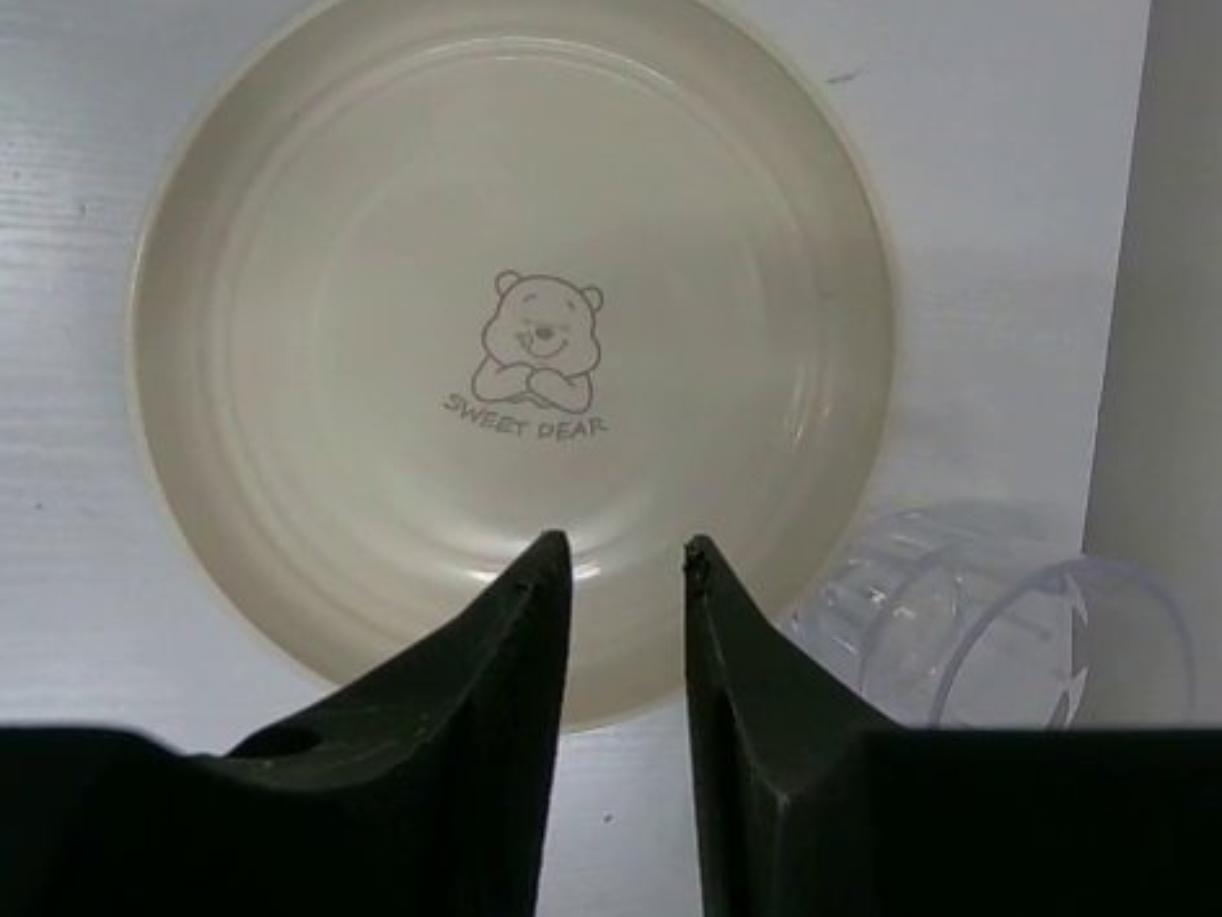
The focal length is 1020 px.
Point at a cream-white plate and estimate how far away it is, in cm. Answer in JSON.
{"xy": [513, 252], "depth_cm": 26.9}
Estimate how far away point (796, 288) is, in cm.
30.0
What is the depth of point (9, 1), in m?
0.22
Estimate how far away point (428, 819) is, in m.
0.06
